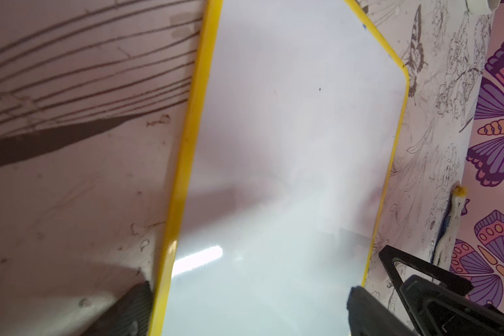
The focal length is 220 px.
How far apart sideways are the gripper tips and the whiteboard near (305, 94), and in what direction, in cm? Format: JSON Count right as positive.
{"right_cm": 3.2}

How far is the whiteboard displaced vertically from the end effector's aim, in the end effector frame, in cm? Format: JSON Count down as positive.
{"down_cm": -6.7}

How far is it, along the gripper's heading, from the fingertips to the whiteboard, in cm? Format: JSON
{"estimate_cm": 7.3}

